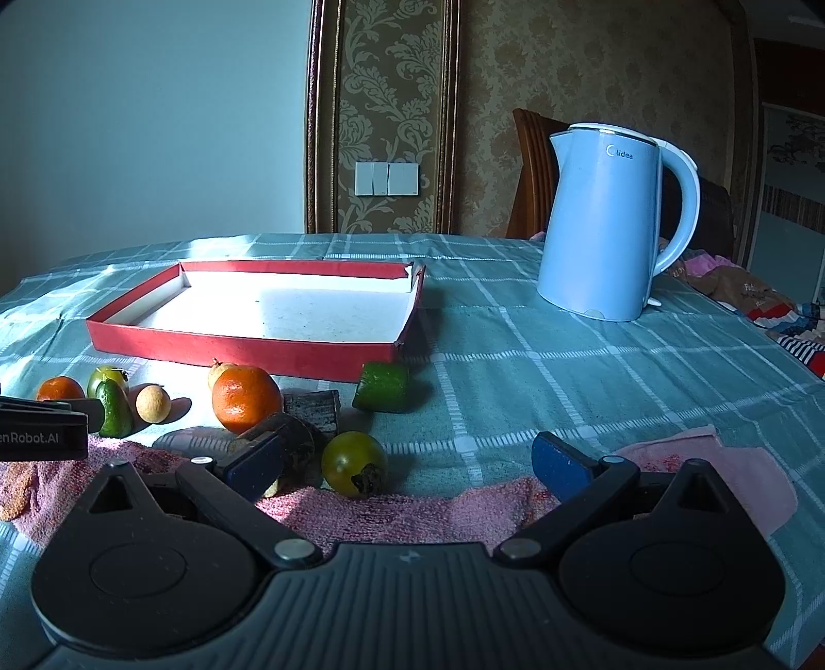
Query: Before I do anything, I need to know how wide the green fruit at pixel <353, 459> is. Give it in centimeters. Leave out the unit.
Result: 3.2
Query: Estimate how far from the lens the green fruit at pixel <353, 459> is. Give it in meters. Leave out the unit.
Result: 0.174
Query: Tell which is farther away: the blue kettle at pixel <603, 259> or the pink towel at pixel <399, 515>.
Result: blue kettle
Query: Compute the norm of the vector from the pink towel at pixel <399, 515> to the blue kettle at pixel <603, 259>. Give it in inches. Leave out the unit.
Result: 14.5
